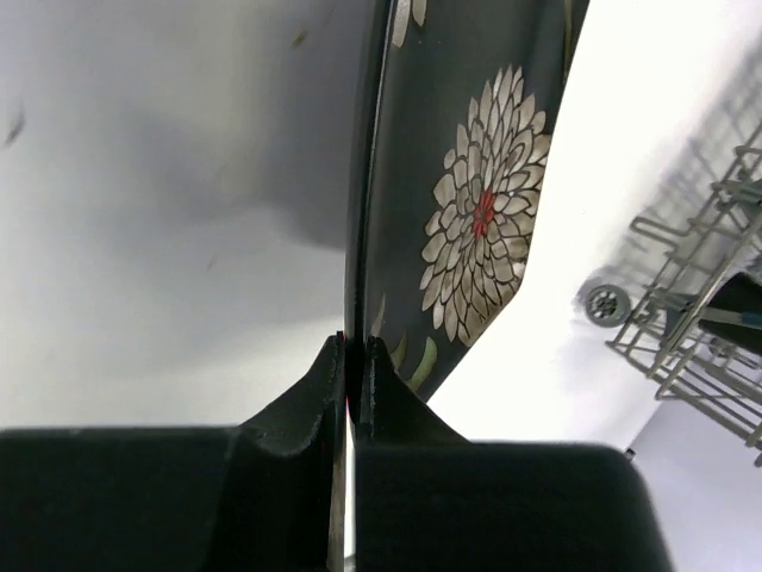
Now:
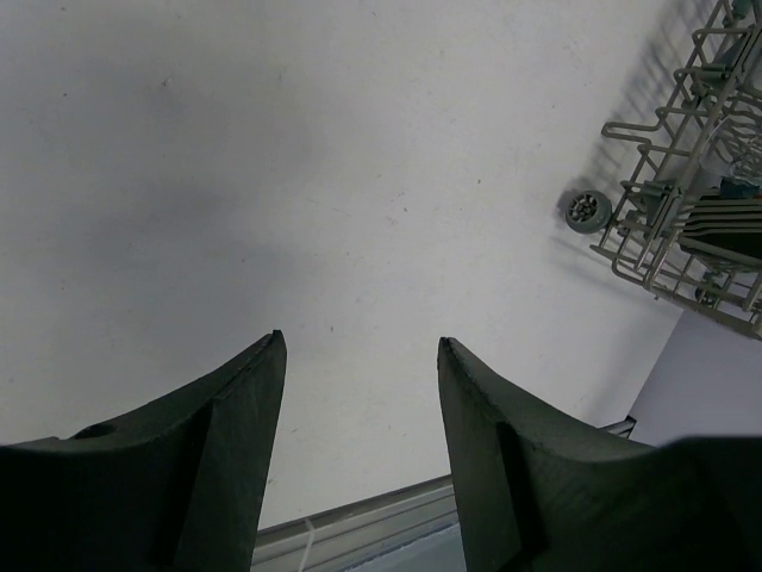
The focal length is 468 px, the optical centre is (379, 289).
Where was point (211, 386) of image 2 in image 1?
on the gripper
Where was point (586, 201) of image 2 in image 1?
[606, 297]
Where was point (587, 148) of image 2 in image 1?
[614, 239]
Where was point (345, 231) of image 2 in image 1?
hidden
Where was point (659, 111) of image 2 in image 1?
[690, 220]
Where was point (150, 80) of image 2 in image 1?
[199, 260]
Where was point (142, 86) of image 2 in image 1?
[191, 266]
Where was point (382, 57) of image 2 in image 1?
hidden
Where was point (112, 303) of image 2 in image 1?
hidden
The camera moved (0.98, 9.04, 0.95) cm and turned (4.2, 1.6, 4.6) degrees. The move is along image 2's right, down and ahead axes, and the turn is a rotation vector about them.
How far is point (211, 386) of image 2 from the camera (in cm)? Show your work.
Same point in image 1: it moves with the camera, so can't triangulate
Depth by eye ≈ 10.0 cm
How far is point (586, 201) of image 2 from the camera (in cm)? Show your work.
Same point in image 1: (606, 297)
Lens distortion: small
Corrected for the turn = (606, 297) rotated by (-4.2, -1.6, -4.6) degrees = (592, 313)
Shift in y = 313 − 201 = 112 px
Pixels from centre = 313 − 289 = 24 px
Depth = (focal length × move down − pixels from centre × move ahead) ÷ shift = (468 × 9.04 − 24 × 0.95) ÷ 112 = (4230.72 − 22.8) ÷ 112 = 4207.92 ÷ 112 = 37.6 cm
